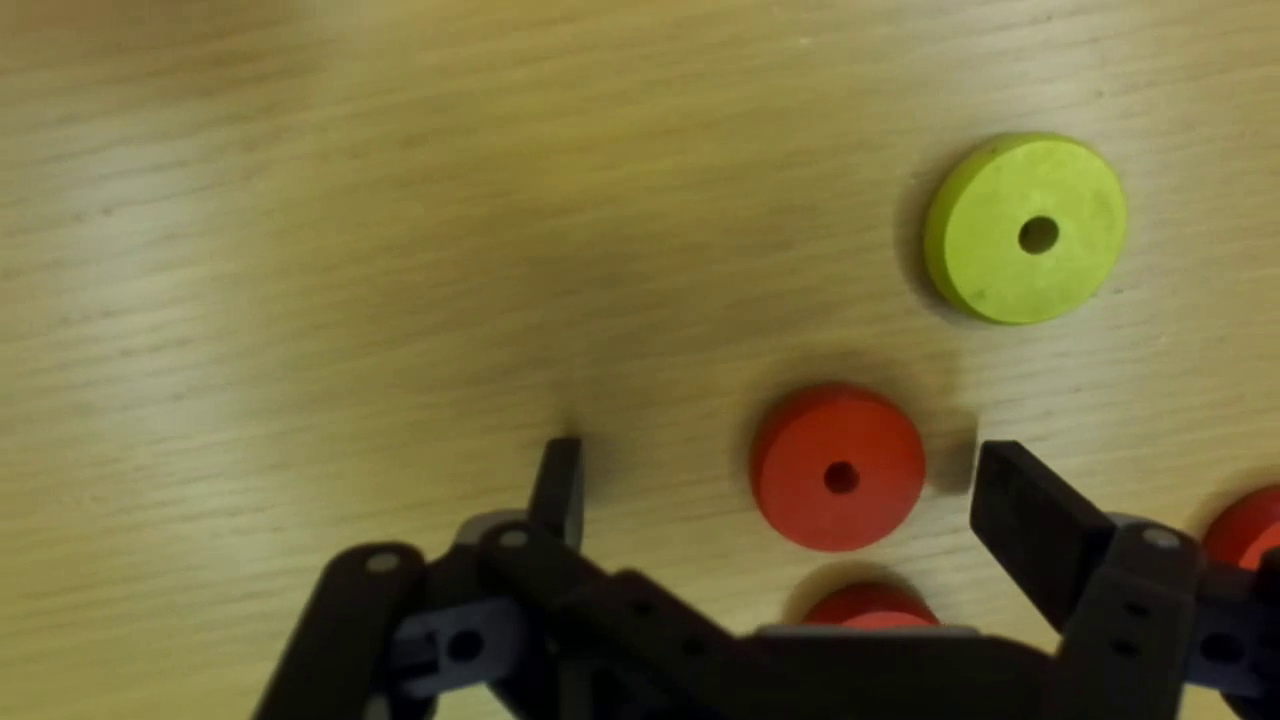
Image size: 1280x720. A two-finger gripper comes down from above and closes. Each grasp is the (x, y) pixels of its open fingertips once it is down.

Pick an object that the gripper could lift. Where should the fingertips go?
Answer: [[715, 528], [952, 390]]

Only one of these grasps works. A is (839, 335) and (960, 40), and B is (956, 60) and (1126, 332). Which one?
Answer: B

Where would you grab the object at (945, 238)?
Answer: [[956, 364], [1076, 75]]

